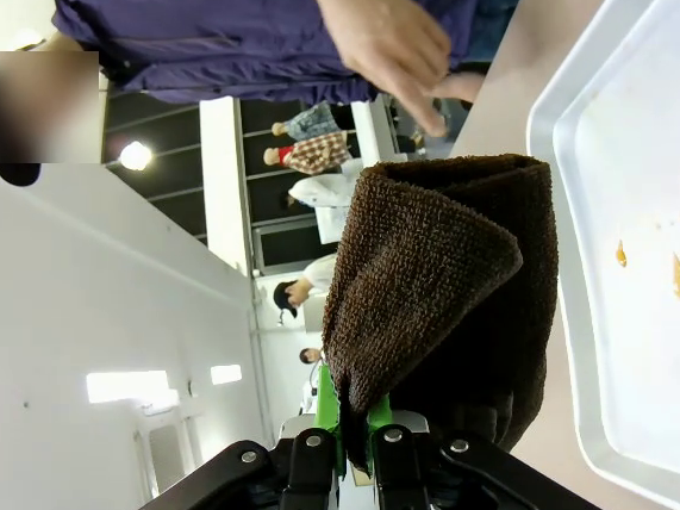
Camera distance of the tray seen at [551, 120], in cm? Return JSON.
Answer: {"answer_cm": 37.8}
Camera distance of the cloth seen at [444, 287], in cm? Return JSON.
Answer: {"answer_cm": 10.9}
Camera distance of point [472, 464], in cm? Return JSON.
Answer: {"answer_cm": 8.9}
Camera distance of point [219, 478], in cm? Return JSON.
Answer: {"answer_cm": 8.8}
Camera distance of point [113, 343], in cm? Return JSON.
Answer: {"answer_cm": 259.5}
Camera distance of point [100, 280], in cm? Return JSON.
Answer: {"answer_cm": 260.0}
